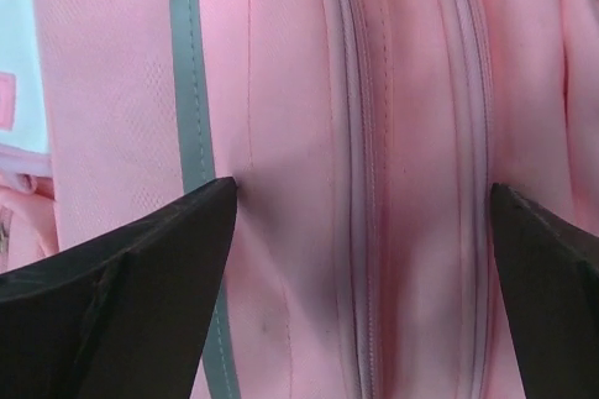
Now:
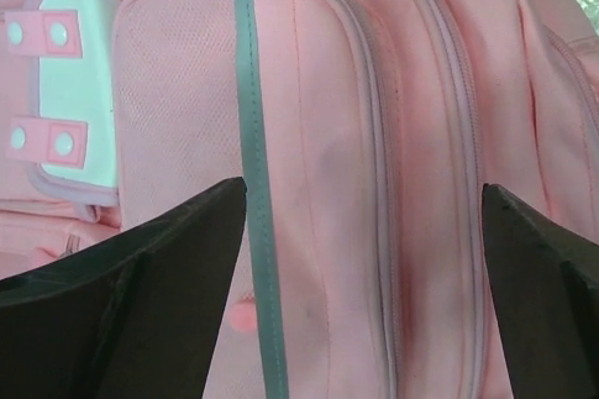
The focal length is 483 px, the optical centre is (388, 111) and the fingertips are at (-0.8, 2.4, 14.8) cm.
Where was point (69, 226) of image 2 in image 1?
[0, 196]
